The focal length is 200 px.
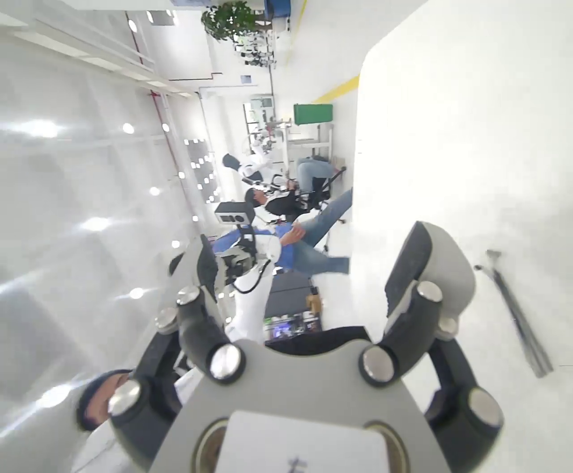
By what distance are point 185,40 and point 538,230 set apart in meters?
7.281

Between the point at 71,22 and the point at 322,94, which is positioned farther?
the point at 71,22

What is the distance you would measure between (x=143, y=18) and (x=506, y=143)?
24.910 ft

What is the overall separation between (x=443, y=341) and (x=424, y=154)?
236 millimetres

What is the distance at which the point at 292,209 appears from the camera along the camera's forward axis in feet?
7.533

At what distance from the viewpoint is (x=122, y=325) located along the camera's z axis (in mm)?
4005

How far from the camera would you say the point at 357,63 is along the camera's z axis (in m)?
1.755

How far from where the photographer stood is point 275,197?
7.366ft

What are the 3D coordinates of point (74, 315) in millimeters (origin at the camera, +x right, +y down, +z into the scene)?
(-3919, 1600, 3399)

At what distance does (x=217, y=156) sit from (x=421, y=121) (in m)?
6.940

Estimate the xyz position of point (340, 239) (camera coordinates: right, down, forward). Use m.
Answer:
(0.511, 0.250, 2.780)

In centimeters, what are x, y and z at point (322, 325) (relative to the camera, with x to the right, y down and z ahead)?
(44.6, 240.6, 457.8)

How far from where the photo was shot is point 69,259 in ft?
11.309

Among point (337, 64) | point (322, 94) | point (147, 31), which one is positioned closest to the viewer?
point (337, 64)

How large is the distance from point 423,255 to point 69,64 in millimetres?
6554

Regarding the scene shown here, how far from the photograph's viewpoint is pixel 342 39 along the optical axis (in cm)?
199.7

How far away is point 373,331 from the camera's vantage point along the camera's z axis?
1.448 feet

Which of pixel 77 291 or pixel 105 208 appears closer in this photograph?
pixel 77 291

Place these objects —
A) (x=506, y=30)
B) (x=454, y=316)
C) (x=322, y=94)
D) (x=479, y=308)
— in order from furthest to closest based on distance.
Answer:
(x=322, y=94) → (x=479, y=308) → (x=506, y=30) → (x=454, y=316)

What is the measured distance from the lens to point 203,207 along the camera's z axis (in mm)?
6491

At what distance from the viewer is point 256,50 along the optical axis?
4893 mm

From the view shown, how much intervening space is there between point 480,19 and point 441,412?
0.909 feet

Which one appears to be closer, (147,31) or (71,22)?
(71,22)
